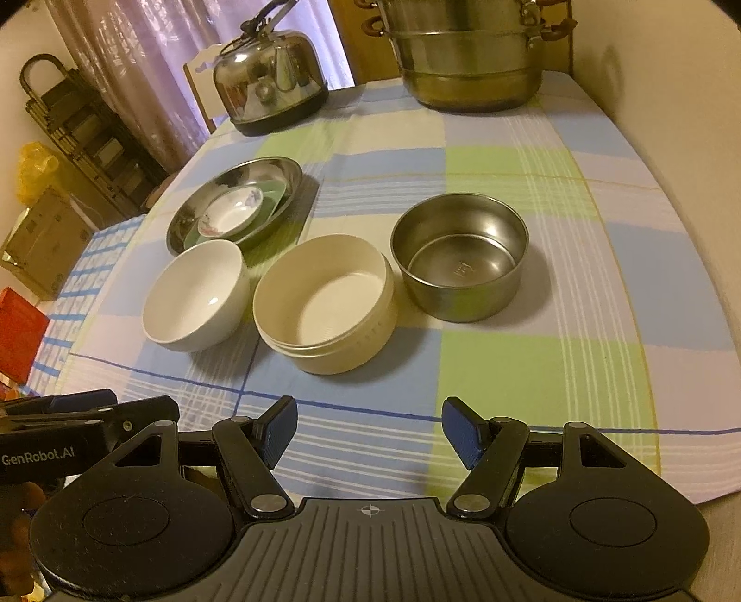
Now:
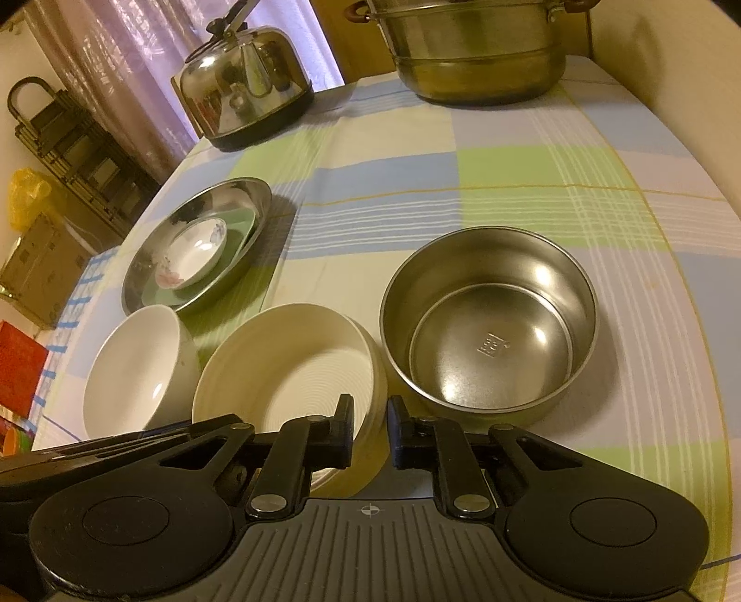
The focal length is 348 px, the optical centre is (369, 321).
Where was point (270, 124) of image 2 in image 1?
[291, 115]
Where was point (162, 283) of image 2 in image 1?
[204, 234]
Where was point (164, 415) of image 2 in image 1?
[228, 309]
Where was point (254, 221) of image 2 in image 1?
[285, 190]
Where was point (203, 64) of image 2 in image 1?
[236, 59]
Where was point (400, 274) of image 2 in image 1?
[402, 221]
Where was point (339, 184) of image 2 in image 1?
[353, 166]
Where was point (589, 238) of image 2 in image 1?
[537, 210]
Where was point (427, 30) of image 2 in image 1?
[430, 51]
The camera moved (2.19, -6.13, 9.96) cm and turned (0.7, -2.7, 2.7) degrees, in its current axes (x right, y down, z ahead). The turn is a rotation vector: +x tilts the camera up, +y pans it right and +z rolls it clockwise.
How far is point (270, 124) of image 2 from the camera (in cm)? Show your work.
Same point in image 1: (291, 115)
Lens distortion: too large to triangulate
Depth ≈ 50.5 cm
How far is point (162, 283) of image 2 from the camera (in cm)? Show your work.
Same point in image 1: (204, 234)
Lens distortion: too large to triangulate
Depth ≈ 33.5 cm
